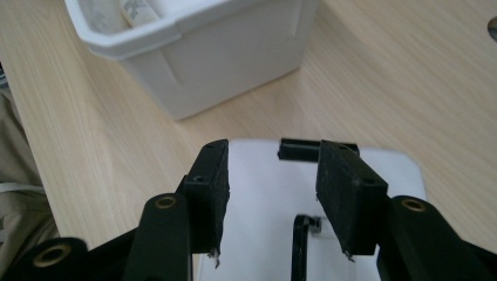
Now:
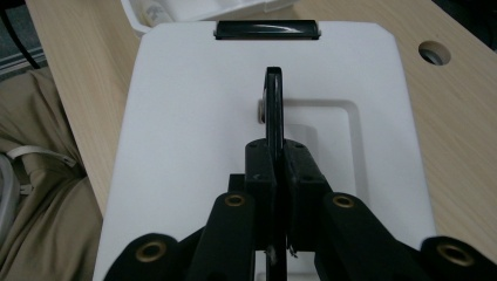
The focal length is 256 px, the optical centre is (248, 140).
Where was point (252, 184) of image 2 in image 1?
out of view
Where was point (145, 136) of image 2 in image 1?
hidden
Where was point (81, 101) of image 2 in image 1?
[49, 131]
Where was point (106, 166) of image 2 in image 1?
[82, 220]
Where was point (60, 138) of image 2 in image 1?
hidden
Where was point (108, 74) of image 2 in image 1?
[82, 93]
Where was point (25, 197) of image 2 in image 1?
[0, 246]
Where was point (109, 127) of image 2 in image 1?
[85, 164]
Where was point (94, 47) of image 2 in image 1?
[64, 58]
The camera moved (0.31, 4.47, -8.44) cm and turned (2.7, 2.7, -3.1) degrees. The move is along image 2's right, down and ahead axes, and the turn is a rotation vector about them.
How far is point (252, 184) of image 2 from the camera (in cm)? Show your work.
Same point in image 1: out of view, so can't triangulate
Depth ≈ 7.6 cm
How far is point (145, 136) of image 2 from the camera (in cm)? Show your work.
Same point in image 1: hidden, so can't triangulate
Depth ≈ 16.8 cm
